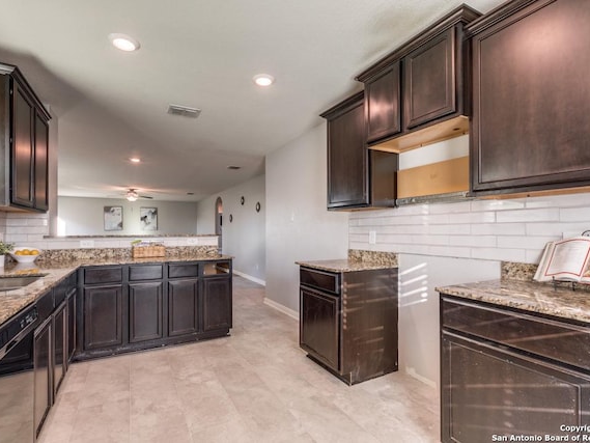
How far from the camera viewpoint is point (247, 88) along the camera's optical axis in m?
2.85

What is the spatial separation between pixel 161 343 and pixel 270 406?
5.24 feet

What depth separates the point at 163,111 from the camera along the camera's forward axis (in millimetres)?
3348

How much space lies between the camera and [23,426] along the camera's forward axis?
1.48m

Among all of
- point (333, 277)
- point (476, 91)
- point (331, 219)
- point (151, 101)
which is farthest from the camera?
point (331, 219)

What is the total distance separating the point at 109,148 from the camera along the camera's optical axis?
4.83m

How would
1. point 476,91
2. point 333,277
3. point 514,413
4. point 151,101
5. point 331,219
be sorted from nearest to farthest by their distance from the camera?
point 514,413 < point 476,91 < point 333,277 < point 151,101 < point 331,219

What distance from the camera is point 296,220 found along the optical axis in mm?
4477

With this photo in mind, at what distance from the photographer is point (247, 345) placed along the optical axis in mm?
3376

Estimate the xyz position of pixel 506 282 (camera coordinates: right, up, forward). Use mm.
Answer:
(1245, -360, 1918)

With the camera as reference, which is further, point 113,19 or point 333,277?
point 333,277

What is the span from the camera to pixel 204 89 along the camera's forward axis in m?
2.86

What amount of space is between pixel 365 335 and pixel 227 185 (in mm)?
6535

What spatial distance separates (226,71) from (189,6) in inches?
28.6

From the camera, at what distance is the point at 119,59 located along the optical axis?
235cm

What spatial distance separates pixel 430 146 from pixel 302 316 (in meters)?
1.87

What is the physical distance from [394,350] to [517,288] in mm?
1353

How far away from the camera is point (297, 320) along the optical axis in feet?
14.1

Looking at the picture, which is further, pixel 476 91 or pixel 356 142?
pixel 356 142

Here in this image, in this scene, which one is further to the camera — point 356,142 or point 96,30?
point 356,142

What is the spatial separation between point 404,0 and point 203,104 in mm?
2039

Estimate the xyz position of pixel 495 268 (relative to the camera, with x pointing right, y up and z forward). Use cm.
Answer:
(130, -30, 211)

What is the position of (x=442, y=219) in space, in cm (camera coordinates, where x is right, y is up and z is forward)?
(112, 2, 249)
